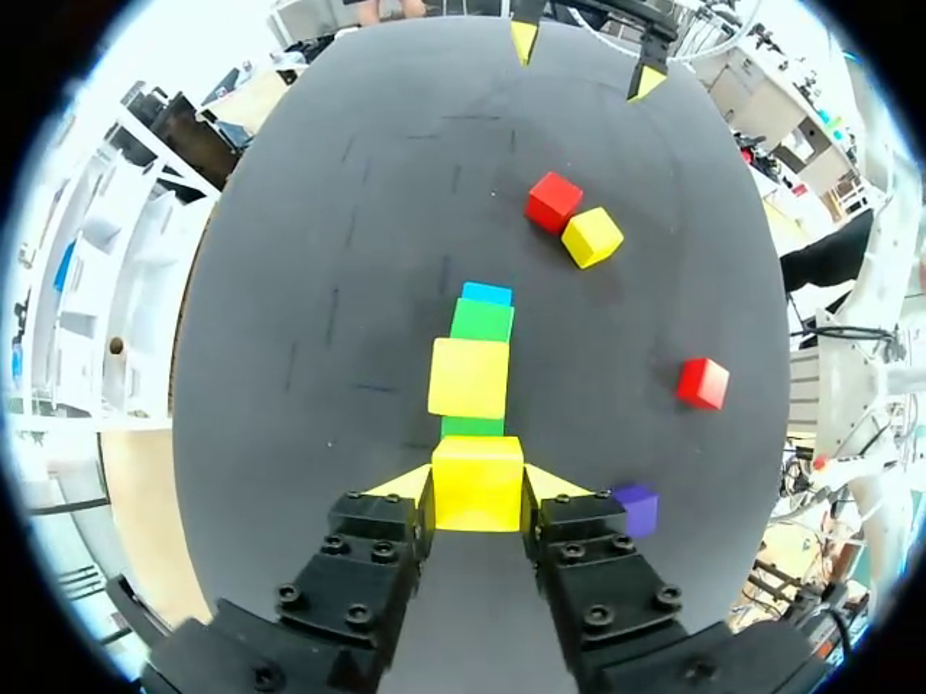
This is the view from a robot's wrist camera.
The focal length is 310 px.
Question: Ignore everything else; how wide is the yellow cube at (468,367)? A rough figure will do.
Answer: 0.03 m

Question: Which sits in front relative to the camera, the purple cube at (641,502) or the yellow cube at (468,367)?
Answer: the yellow cube

Question: For the red cube at (554,198) and the green cube at (478,318), whose distance to the camera is larger?
Answer: the red cube

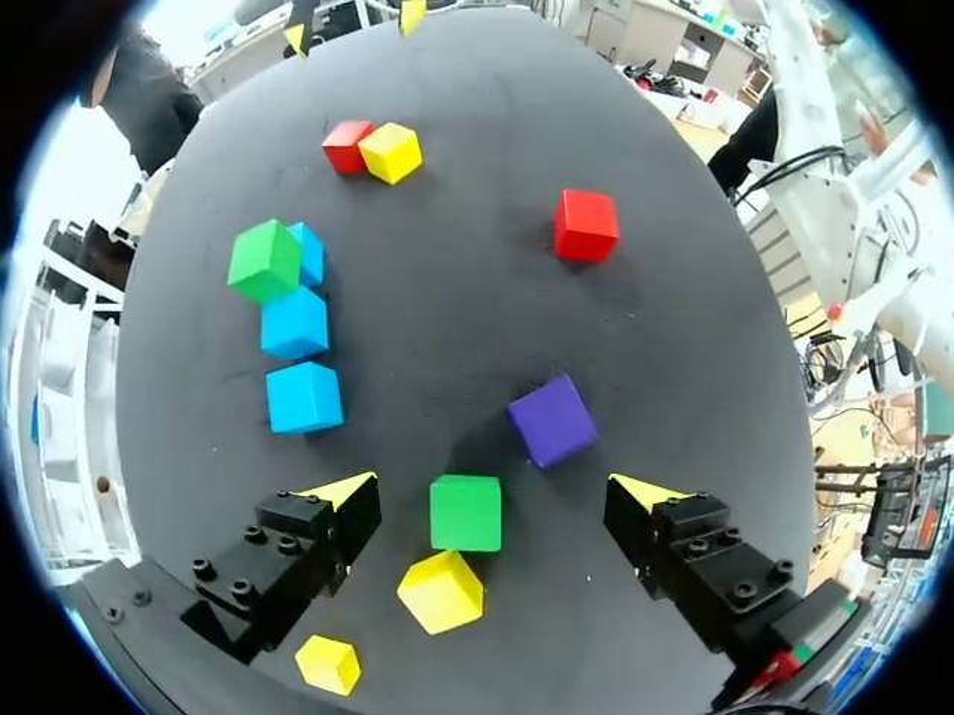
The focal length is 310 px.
Question: Ignore everything else; how wide is the purple cube at (555,423)? A rough figure will do.
Answer: 0.03 m

Question: Which sits in front relative to the camera, the blue cube at (303,391) or the yellow cube at (389,149)?
Answer: the blue cube

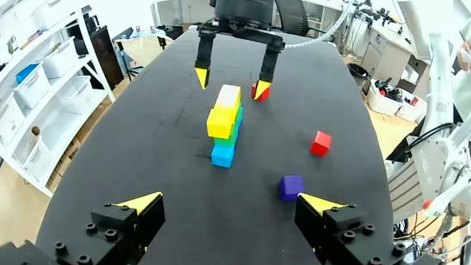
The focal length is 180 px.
Question: Which sits in front relative to the camera, the red cube at (320,147) or the yellow cube at (219,124)?
Answer: the yellow cube

